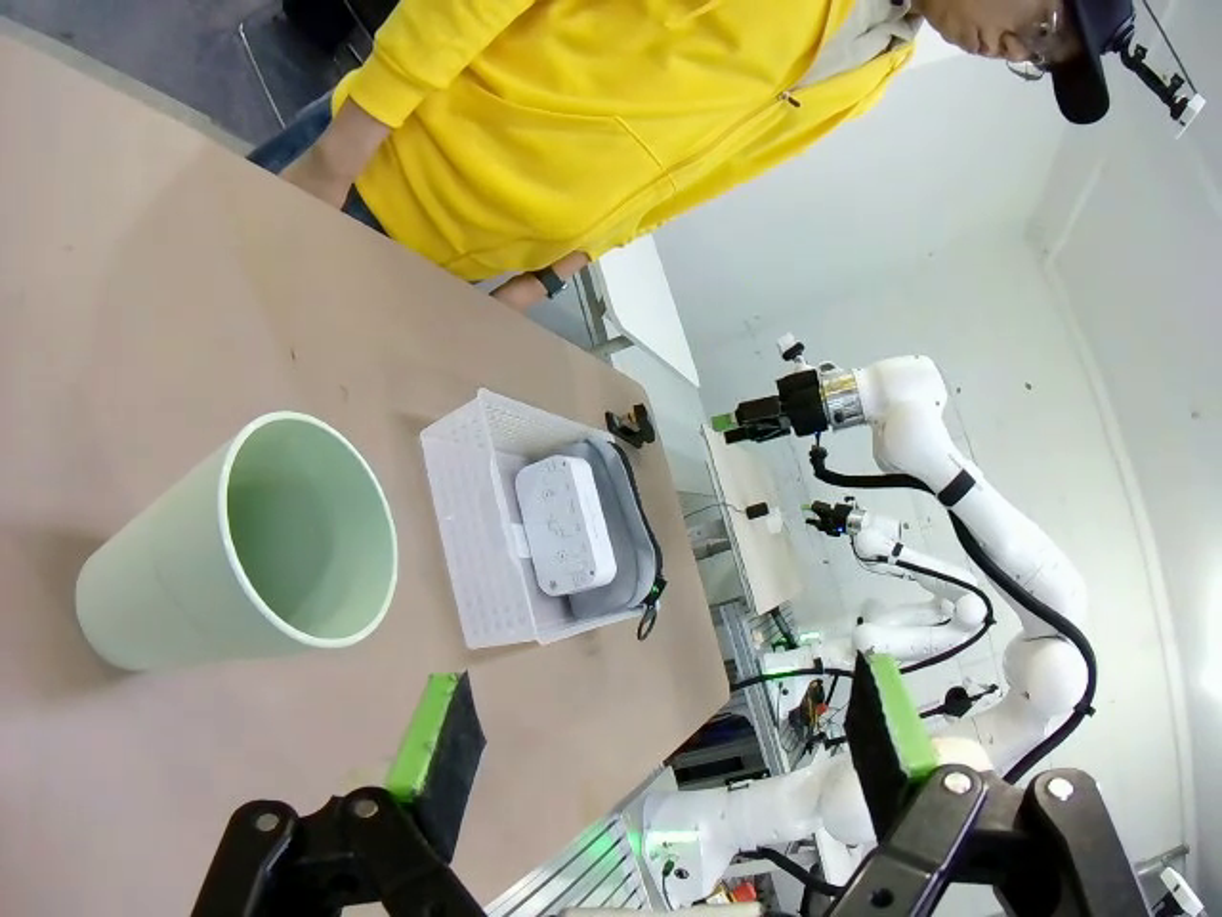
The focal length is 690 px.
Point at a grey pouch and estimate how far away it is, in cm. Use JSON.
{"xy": [638, 583], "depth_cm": 69.9}
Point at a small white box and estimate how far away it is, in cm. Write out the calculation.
Pixel: (558, 495)
Endpoints: (547, 460), (581, 591)
Size in pixels = sqrt((581 - 547)^2 + (591 - 460)^2) = 135 px
Real size: about 13.7 cm
Depth = focal length * real size / size in pixels = 690 * 13.7 / 135 = 70.0 cm
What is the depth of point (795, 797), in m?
0.931
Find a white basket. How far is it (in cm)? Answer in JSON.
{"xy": [482, 444], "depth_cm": 54.8}
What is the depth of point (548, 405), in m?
0.844
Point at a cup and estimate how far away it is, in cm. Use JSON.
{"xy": [264, 554], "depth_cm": 29.1}
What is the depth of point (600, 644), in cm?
77.3
